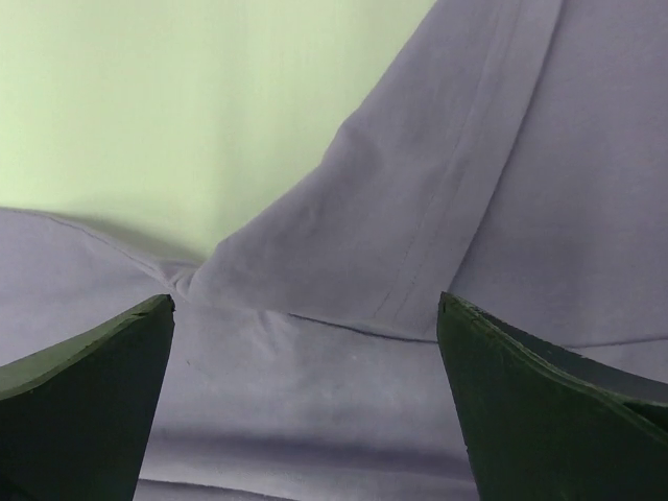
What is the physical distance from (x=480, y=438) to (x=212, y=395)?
12.6 centimetres

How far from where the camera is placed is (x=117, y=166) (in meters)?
0.220

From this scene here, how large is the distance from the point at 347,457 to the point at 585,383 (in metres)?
0.125

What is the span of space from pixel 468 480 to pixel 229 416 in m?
0.101

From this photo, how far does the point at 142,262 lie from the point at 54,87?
113 mm

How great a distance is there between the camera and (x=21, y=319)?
0.239 m

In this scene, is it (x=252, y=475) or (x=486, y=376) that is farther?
(x=252, y=475)

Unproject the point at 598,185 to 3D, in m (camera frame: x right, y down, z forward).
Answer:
(0.088, -0.022, 0.155)

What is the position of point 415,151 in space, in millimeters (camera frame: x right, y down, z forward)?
(30, -36, 169)

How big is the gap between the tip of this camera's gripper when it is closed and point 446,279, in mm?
50

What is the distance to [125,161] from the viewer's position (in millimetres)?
219

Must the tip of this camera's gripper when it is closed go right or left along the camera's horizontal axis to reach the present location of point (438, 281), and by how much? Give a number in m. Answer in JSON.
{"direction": "right", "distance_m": 0.046}

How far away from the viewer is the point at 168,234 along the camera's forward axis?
0.687ft

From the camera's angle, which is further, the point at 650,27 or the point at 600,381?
the point at 650,27

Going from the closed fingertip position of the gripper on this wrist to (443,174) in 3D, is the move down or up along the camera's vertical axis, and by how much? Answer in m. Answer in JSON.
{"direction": "up", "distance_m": 0.044}

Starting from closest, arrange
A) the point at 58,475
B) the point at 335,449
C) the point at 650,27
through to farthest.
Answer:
1. the point at 58,475
2. the point at 650,27
3. the point at 335,449

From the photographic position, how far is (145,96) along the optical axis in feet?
0.706

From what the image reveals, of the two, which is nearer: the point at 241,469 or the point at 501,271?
the point at 501,271

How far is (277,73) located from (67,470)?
0.539ft

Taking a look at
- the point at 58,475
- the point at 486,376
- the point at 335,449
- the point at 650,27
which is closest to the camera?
the point at 58,475

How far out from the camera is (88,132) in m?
0.227

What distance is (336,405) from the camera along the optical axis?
0.574 feet

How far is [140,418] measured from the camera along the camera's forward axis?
0.116 metres

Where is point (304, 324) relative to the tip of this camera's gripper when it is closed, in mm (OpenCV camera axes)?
(-2, 11, 29)

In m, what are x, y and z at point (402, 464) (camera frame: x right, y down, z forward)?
(0.026, 0.082, 0.174)

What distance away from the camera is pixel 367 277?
0.166 meters

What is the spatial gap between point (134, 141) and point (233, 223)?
0.071 m
